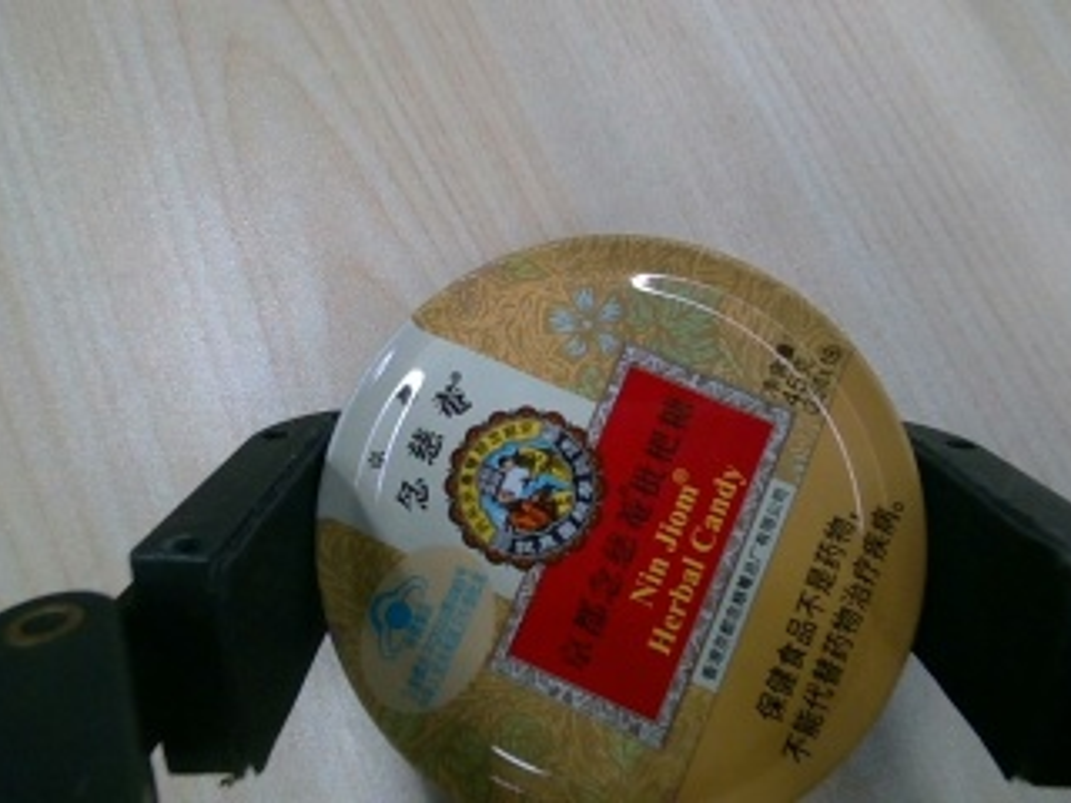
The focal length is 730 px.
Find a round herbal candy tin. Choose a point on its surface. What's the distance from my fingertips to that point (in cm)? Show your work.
Where the fingertips would meet: at (588, 443), depth ≈ 11.2 cm
Round herbal candy tin: at (624, 526), depth ≈ 7.0 cm
Ahead = object depth − fingertip depth = 7.0 − 11.2 = -4.2 cm
Right of the fingertips ≈ 0.0 cm
Down from the fingertips ≈ 0.6 cm
Distance = √(ahead² + right² + down²) = √((-4.2)² + 0.0² + 0.6²) = 4.2 cm
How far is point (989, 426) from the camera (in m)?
0.105
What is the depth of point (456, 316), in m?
0.074
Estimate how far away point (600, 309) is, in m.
0.074
